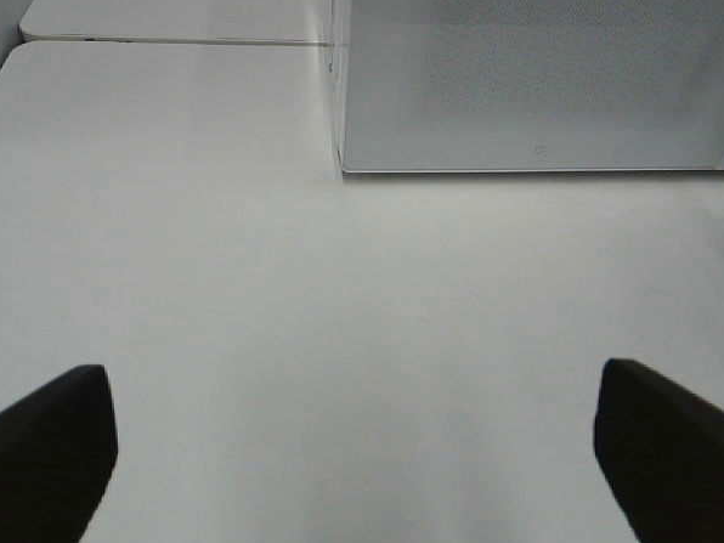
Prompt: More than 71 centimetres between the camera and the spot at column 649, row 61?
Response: no

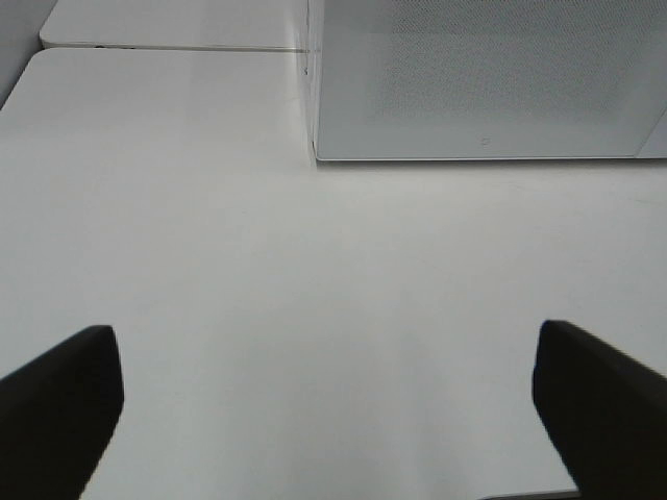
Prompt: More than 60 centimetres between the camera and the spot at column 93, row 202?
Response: no

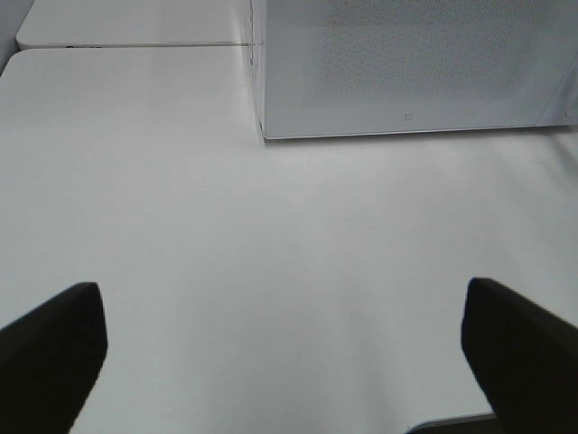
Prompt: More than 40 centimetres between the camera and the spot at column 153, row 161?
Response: yes

